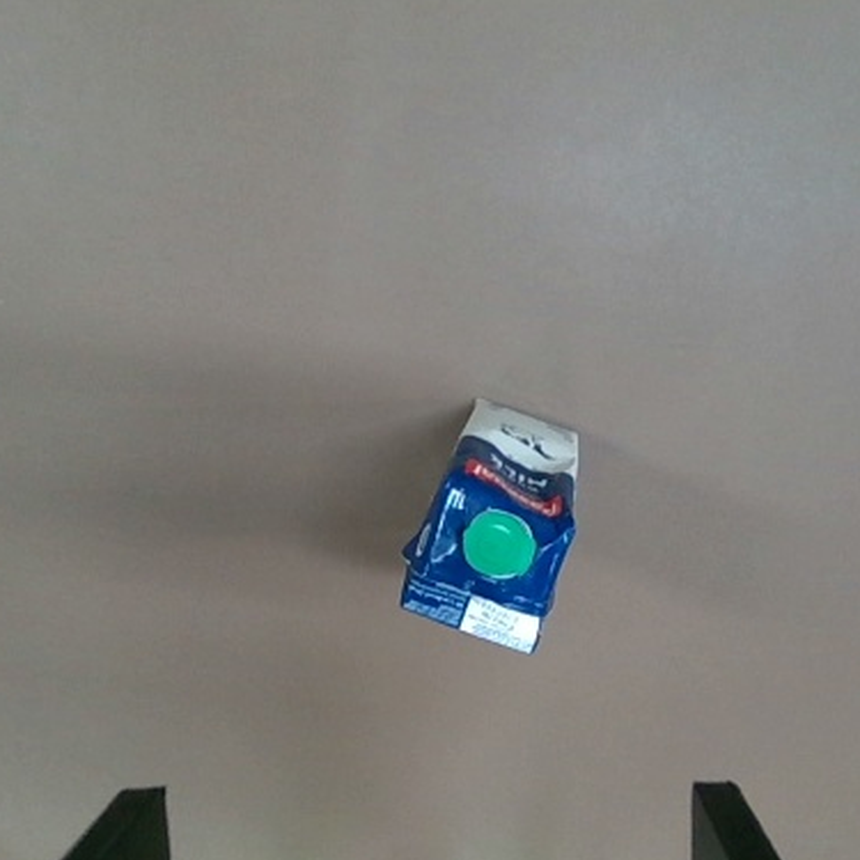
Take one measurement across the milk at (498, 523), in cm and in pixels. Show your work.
Real size ≈ 7.2 cm
Endpoints: (432, 500), (568, 549)
Size in pixels = sqrt((568 - 432)^2 + (549 - 500)^2) = 145 px
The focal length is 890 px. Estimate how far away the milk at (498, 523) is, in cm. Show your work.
Depth = focal length * real size / size in pixels = 890 * 7.2 / 145 = 44.2 cm
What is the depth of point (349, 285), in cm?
60.5
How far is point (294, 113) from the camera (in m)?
0.58
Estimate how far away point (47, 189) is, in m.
0.60
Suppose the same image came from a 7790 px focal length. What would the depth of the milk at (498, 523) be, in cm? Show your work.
Depth = focal length * real size / size in pixels = 7790 * 7.2 / 145 = 386.8 cm
